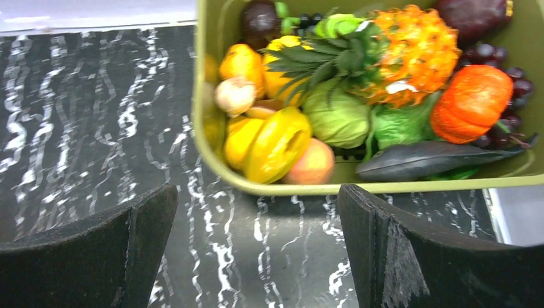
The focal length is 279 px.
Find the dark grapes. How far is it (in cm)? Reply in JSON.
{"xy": [523, 87], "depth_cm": 29.7}
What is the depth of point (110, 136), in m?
0.428
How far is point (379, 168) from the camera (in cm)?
27.5
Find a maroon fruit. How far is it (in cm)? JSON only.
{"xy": [475, 16], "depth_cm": 31.9}
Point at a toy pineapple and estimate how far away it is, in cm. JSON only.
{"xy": [411, 51], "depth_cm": 25.2}
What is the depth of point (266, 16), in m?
0.338
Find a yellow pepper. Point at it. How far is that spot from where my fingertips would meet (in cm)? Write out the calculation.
Where the fingertips would meet: pixel (257, 189), depth ≈ 14.9 cm
Yellow pepper: pixel (277, 144), depth ≈ 29.0 cm
Forward = object depth − fingertip depth = 29.0 − 14.9 = 14.1 cm
Right of the fingertips ≈ 1.4 cm
Down from the fingertips ≈ -3.0 cm
Distance = √(forward² + right² + down²) = √(14.1² + 1.4² + (-3.0)²) = 14.5 cm
